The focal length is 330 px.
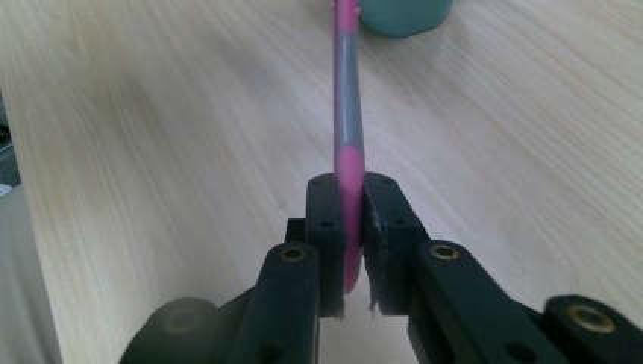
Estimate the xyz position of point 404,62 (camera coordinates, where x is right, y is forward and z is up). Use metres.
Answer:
(0.060, 0.236, 0.085)

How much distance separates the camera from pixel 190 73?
0.262 metres

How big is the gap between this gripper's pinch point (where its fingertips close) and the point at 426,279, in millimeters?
51

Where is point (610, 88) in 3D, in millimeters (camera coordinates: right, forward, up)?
(182, 206, 58)

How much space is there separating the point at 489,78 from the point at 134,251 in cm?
25.7

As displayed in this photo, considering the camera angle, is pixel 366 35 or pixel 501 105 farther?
pixel 366 35

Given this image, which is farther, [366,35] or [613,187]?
[366,35]

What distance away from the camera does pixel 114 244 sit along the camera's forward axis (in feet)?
0.686

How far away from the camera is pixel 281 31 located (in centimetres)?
26.6

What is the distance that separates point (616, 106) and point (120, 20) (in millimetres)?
393

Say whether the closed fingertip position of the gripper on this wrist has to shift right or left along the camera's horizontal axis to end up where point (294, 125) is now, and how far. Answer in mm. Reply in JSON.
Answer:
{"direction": "left", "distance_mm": 27}

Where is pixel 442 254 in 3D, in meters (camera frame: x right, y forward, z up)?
(0.026, 0.070, -0.015)

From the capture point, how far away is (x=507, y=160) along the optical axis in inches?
7.73

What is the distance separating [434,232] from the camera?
18.6 centimetres

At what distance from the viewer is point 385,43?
24.6cm

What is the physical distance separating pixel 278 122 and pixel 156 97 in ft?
0.341

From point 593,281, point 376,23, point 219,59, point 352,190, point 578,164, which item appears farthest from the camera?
point 219,59

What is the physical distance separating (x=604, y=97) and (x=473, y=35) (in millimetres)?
91

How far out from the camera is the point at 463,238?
7.18 inches

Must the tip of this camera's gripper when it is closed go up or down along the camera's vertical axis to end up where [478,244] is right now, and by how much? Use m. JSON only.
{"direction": "down", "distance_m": 0.028}

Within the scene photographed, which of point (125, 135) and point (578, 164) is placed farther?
point (125, 135)

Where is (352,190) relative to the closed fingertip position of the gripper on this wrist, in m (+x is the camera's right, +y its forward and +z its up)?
(0.000, -0.024, 0.004)

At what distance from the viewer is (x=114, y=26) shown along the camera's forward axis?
0.980 feet

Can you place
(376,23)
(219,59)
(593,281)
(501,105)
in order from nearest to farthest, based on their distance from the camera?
(593,281) < (501,105) < (376,23) < (219,59)

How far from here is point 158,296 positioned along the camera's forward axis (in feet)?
0.631

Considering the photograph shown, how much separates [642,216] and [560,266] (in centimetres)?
5.3

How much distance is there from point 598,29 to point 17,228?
19.25 inches
